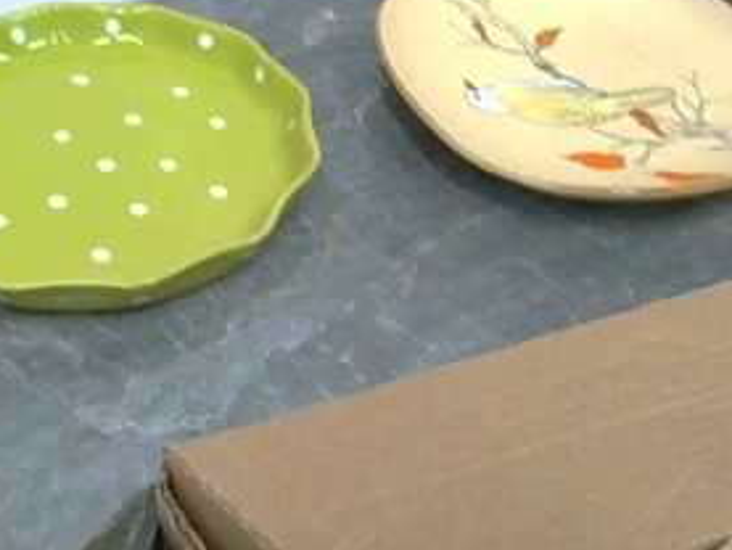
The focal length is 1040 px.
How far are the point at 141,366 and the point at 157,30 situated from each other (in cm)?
19.7

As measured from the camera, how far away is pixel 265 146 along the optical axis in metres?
0.461

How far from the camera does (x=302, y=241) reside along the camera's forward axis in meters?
0.434

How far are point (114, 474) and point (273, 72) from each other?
213 mm

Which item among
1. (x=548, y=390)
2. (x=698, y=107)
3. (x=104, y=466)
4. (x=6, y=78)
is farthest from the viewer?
(x=698, y=107)

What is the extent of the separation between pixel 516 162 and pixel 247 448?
0.357 m

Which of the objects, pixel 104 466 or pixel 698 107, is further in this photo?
pixel 698 107

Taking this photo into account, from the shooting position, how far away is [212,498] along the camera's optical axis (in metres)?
0.112

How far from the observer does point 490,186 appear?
0.473 meters

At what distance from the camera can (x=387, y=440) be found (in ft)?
0.398

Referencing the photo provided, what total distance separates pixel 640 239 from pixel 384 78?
5.96 inches

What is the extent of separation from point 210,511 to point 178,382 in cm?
26.6

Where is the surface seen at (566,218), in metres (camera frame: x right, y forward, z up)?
(0.086, 0.463, 0.024)

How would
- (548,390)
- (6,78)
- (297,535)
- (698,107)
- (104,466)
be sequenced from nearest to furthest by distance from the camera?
1. (297,535)
2. (548,390)
3. (104,466)
4. (6,78)
5. (698,107)

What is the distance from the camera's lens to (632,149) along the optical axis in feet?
1.596

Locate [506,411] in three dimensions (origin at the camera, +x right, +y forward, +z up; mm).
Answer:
(17, 126, -17)

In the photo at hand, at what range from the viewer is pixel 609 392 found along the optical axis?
0.425 ft

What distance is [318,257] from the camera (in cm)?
42.8

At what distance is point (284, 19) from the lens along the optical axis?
0.554m

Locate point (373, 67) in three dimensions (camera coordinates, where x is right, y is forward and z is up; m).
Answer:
(0.003, 0.530, 0.102)

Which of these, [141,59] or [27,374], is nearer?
[27,374]

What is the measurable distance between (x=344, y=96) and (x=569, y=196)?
130 mm

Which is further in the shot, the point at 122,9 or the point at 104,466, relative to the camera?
the point at 122,9
